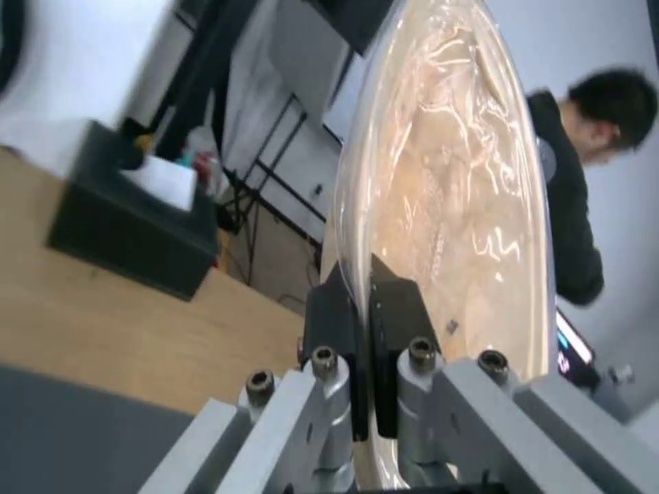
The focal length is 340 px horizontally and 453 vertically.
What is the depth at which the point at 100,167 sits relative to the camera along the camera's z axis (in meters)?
0.424

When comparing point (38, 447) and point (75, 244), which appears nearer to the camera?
point (38, 447)

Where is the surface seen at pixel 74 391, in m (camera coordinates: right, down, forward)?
(-0.271, 0.107, 0.348)

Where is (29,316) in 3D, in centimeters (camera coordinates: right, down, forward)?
(-32.8, 4.9, 35.8)

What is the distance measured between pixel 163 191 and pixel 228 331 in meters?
0.200

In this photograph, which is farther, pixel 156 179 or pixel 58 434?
pixel 156 179

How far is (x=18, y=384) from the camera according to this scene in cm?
31.8

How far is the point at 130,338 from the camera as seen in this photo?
428mm

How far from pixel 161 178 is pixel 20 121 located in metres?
0.184

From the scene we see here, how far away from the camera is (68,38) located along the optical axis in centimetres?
41.1

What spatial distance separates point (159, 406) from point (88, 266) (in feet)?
0.583

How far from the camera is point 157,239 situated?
0.466 m

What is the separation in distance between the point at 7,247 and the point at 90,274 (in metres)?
0.084

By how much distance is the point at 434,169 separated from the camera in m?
0.175

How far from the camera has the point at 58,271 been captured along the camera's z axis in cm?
41.0

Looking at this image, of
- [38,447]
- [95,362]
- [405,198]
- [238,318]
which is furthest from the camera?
[238,318]

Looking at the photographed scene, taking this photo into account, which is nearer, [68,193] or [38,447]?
[38,447]

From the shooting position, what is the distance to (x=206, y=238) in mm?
505

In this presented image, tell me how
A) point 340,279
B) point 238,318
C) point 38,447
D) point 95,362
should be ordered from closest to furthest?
1. point 340,279
2. point 38,447
3. point 95,362
4. point 238,318

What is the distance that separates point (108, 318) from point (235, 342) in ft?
0.636

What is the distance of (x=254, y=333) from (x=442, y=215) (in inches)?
19.23

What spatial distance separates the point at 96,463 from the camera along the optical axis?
32.7 centimetres

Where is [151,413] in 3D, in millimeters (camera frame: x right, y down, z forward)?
(-213, 140, 392)
